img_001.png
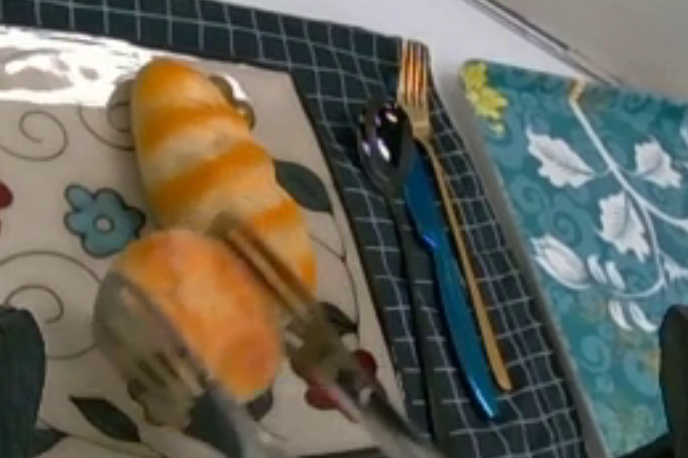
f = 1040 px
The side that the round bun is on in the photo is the left.
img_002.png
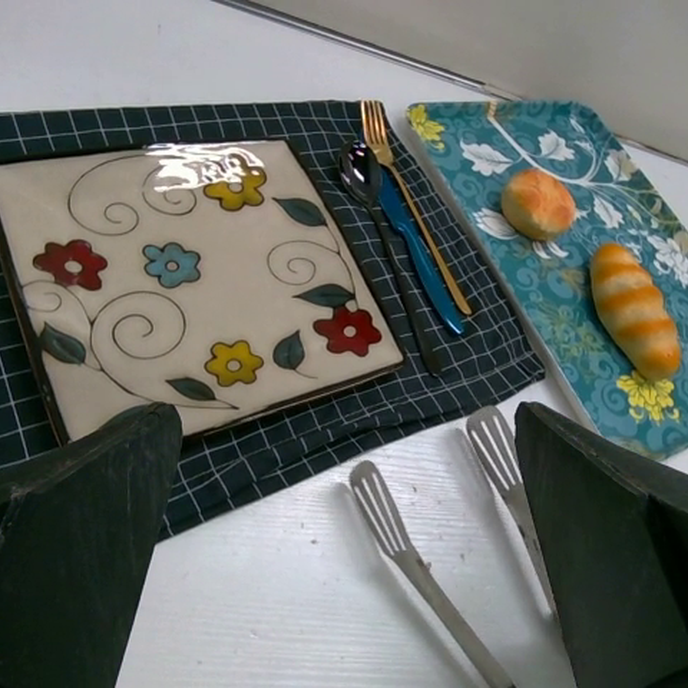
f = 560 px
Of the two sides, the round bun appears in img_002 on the right.
